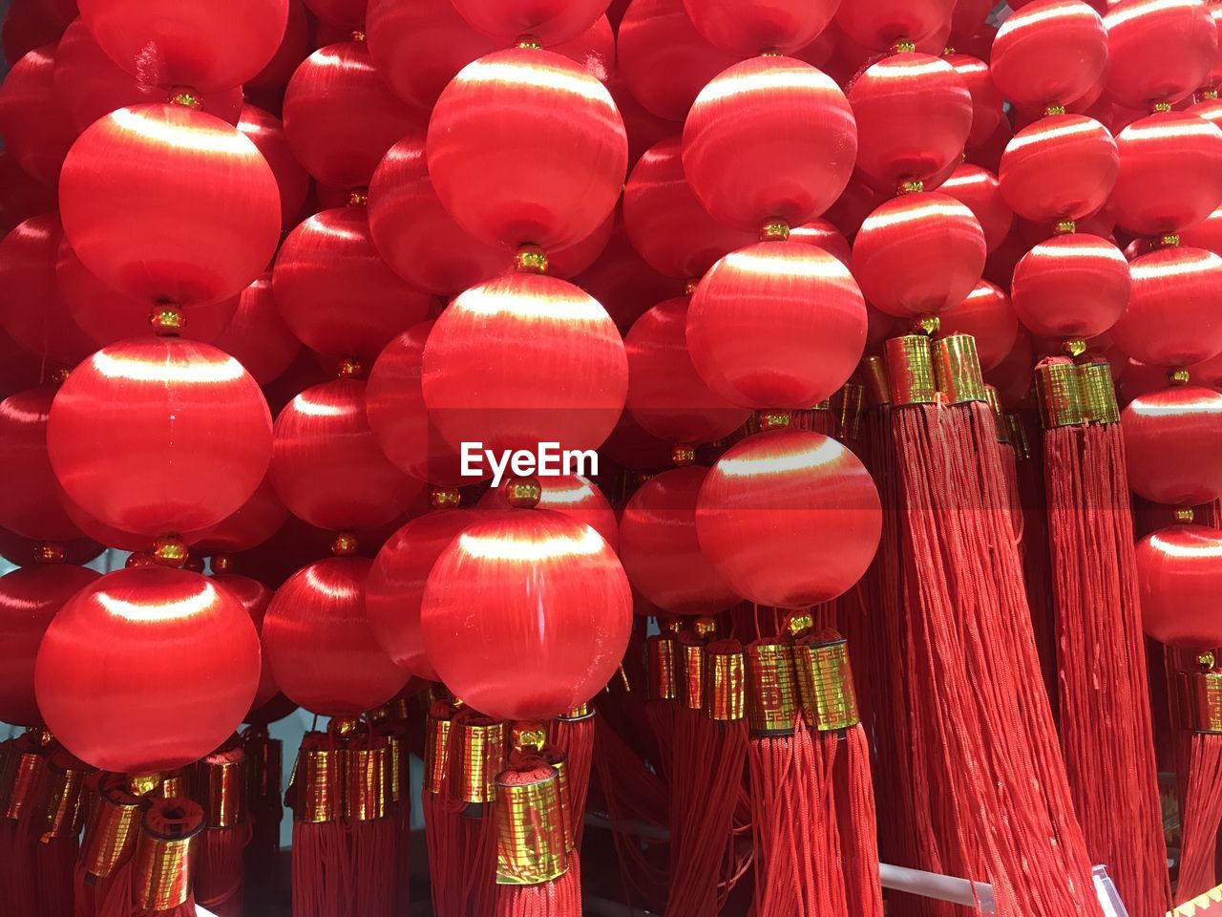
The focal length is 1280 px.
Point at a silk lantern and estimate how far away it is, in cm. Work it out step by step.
Pixel: (144, 657)
Endpoints: (39, 708), (252, 629)
Apparent size = sqrt((252 - 39)^2 + (708 - 629)^2) = 227 px
Physical size ≈ 8.3 cm
Distance = focal length * physical size / apparent size = 1280 * 8.3 / 227 = 46.8 cm
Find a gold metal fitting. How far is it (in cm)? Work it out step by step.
Pixel: (529, 828)
Endpoints: (529, 885), (539, 759)
Apparent size = sqrt((539 - 529)^2 + (885 - 759)^2) = 126 px
Physical size ≈ 4.5 cm
Distance = focal length * physical size / apparent size = 1280 * 4.5 / 126 = 45.7 cm
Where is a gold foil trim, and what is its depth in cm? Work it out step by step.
Pixel: (826, 685)
Endpoints: (816, 643), (836, 729)
Apparent size = sqrt((836 - 816)^2 + (729 - 643)^2) = 88 px
Physical size ≈ 3.6 cm
Distance = focal length * physical size / apparent size = 1280 * 3.6 / 88 = 52.4 cm
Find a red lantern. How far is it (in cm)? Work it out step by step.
Pixel: (159, 436)
Endpoints: (47, 436), (269, 436)
Apparent size = 269 - 47 = 222 px
Physical size ≈ 8.3 cm
Distance = focal length * physical size / apparent size = 1280 * 8.3 / 222 = 47.9 cm
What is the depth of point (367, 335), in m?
0.581
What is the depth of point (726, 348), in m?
0.510
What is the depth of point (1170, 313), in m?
0.683
